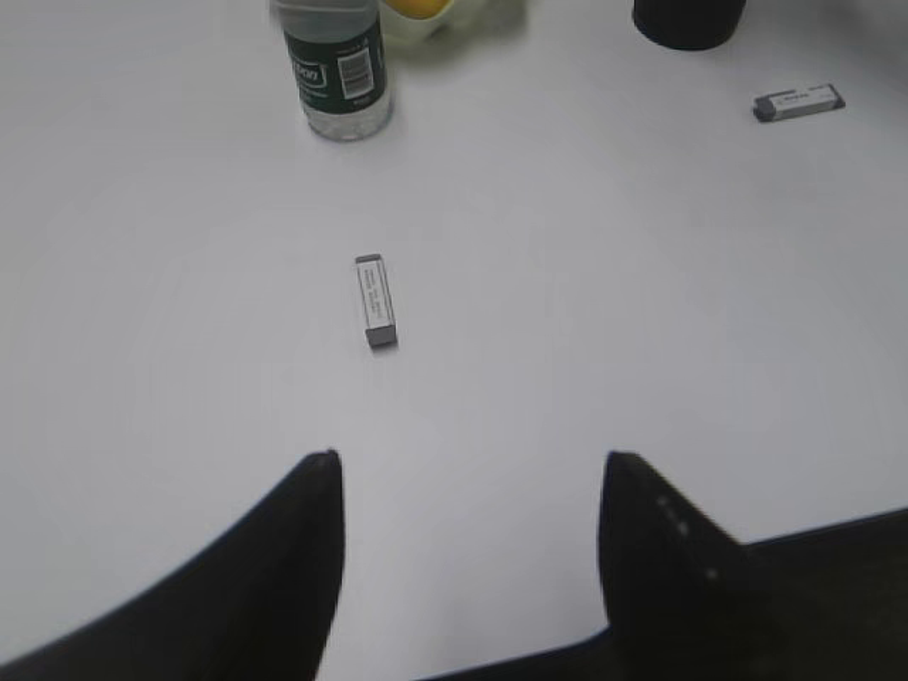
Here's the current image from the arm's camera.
the depth at the eraser at (371, 266)? Use millimetres.

391 mm.

What lateral offset separates the bottle at (335, 46) from the gripper's fingertips? Use millimetres.

Left: 74 mm.

how far ahead along the gripper direction is the bottle at (335, 46)
Use millimetres.

320 mm.

hmm, the eraser at (371, 266)... left of my hand or right?

Left.

